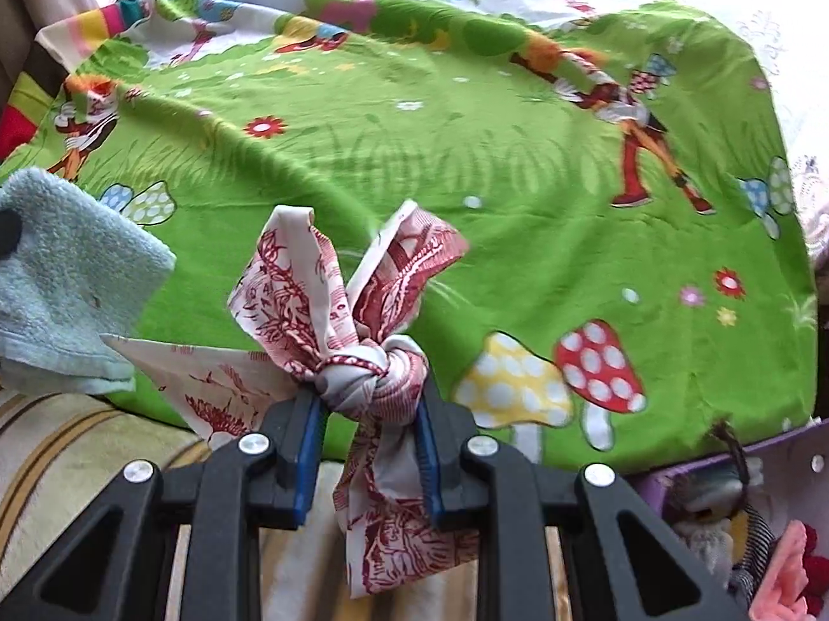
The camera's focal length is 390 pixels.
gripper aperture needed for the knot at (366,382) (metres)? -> 0.029 metres
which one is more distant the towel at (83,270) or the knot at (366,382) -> the towel
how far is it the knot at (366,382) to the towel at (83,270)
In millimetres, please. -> 137 millimetres
